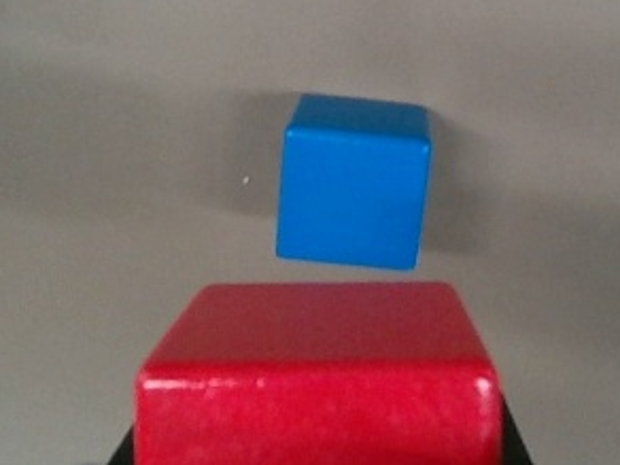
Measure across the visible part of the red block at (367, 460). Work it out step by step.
Real size ≈ 5.2 cm
Edge pixels: (136, 460), (500, 460)
Size in the image = 500 - 136 = 364 px
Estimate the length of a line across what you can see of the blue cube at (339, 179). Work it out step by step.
Real size ≈ 4.8 cm
Edge pixels: (283, 174), (424, 188)
Size in the image = sqrt((424 - 283)^2 + (188 - 174)^2) = 142 px
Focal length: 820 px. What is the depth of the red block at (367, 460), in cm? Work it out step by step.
Distance from the camera = focal length * real size / size in the image = 820 * 5.2 / 364 = 11.7 cm
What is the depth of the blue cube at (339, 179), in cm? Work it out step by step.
Distance from the camera = focal length * real size / size in the image = 820 * 4.8 / 142 = 27.7 cm
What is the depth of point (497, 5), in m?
0.310
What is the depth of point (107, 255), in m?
0.344
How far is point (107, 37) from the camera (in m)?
0.317
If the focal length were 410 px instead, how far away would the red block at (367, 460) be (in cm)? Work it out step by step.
Distance from the camera = focal length * real size / size in the image = 410 * 5.2 / 364 = 5.9 cm
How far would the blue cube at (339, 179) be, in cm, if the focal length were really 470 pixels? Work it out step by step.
Distance from the camera = focal length * real size / size in the image = 470 * 4.8 / 142 = 15.9 cm
